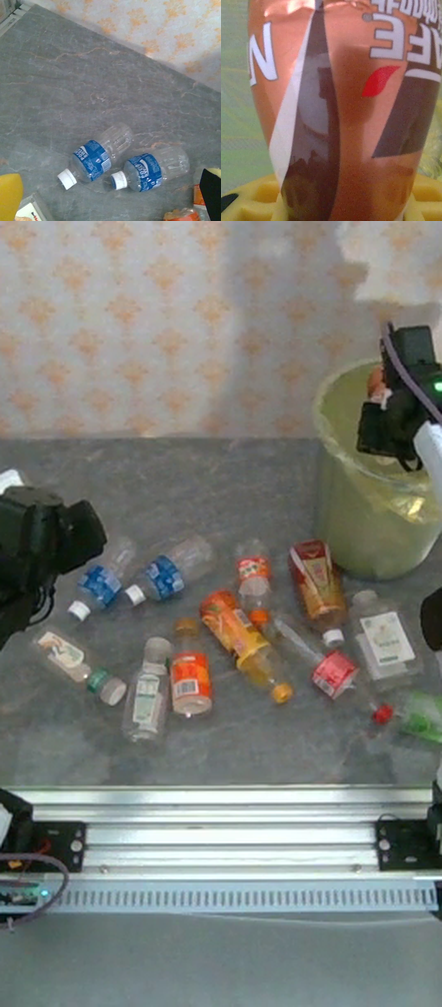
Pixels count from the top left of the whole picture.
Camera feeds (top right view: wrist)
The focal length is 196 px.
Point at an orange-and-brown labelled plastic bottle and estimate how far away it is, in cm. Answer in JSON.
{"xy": [346, 81], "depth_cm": 4.4}
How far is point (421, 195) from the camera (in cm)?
7.1
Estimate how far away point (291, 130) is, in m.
0.048
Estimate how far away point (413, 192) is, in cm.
7.1
